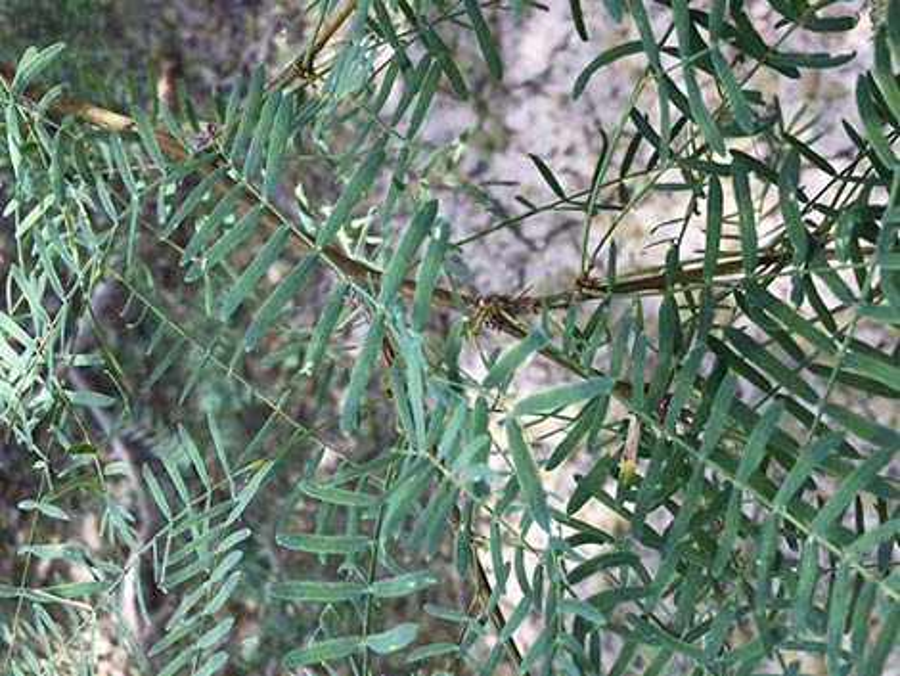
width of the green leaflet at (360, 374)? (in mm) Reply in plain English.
roughly 3mm
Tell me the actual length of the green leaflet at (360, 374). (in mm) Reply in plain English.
close to 22mm
